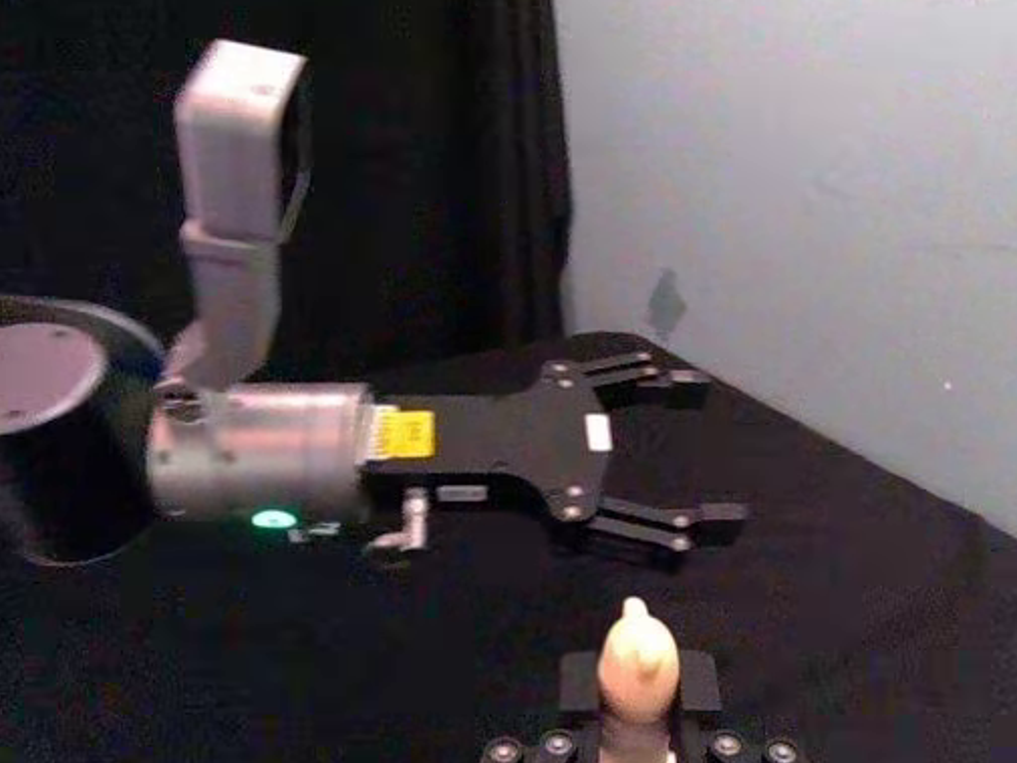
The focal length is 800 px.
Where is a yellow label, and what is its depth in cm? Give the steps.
Location: (405, 433)
Edges: (373, 433), (433, 433)
Apparent span = 433 - 373 = 60 px
Physical span ≈ 2.4 cm
Distance from the camera = focal length × physical span / apparent span = 800 × 2.4 / 60 = 32.0 cm
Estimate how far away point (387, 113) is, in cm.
84.4
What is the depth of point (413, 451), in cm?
30.8
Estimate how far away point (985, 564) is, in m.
0.455
